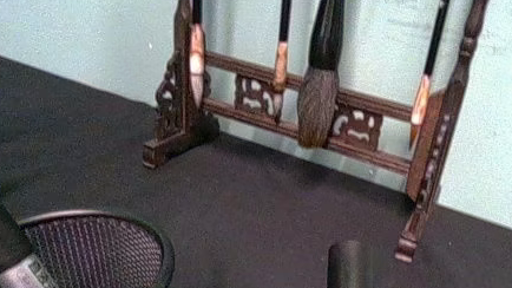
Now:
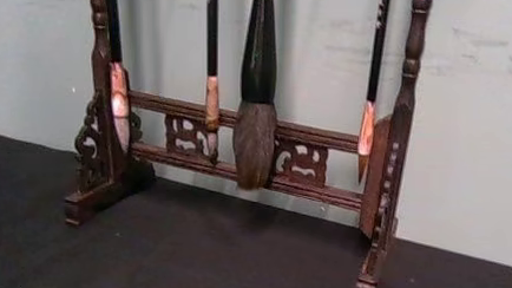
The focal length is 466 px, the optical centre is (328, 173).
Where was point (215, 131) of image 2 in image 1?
[281, 93]
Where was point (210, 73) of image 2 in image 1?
[281, 39]
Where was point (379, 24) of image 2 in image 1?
[442, 3]
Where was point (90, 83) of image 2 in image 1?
[170, 41]
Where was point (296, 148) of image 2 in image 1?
[354, 113]
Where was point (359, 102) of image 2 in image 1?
[416, 74]
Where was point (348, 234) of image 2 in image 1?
[394, 195]
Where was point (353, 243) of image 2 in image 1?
[398, 204]
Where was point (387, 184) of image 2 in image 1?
[435, 152]
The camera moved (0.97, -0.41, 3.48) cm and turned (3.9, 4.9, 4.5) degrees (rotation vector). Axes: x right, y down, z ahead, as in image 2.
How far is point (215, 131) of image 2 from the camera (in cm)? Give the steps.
In image 1: (281, 93)
Lens distortion: small
With the camera's turn undone = (281, 93) rotated by (-3.9, -4.9, -4.5) degrees = (236, 130)
Parallax in x = 236 − 215 = 21 px
Pixels from centre = 236 − 328 = -92 px
Depth = (focal length × move right − pixels from centre × move ahead) / parallax = (466 × 0.97 − (-92) × 3.48) / 21 = (452.02 − (-320.16)) / 21 = 772.18 / 21 = 36.8 cm
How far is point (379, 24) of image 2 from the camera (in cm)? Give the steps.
In image 1: (442, 3)
Lens distortion: small
With the camera's turn undone = (442, 3) rotated by (-3.9, -4.9, -4.5) degrees = (387, 34)
Parallax in y = 34 − 24 = 10 px
Pixels from centre = 34 − 173 = -139 px
Depth = (focal length × move down − pixels from centre × move ahead) / parallax = (466 × (-0.41) − (-139) × 3.48) / 10 = (-191.06 − (-483.72)) / 10 = 292.66 / 10 = 29.3 cm
